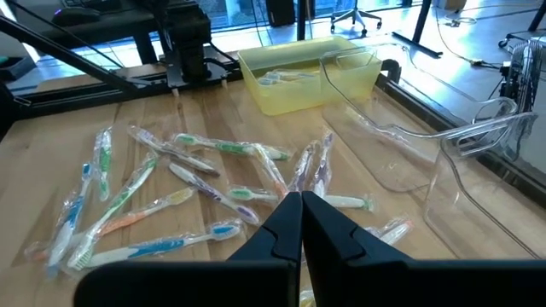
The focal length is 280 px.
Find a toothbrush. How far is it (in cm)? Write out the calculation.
Position in the image: (223, 231)
Endpoints: (89, 261), (239, 228)
Span in pixels = √((239 - 89)² + (261 - 228)²) = 154 px
True span ≈ 16.4 cm
Depth = focal length · true span / span in pixels = 280 · 16.4 / 154 = 29.8 cm
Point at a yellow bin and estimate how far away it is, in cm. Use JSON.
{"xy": [285, 97], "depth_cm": 49.9}
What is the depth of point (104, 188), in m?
0.378
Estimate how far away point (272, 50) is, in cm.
63.7
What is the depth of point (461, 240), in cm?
31.2
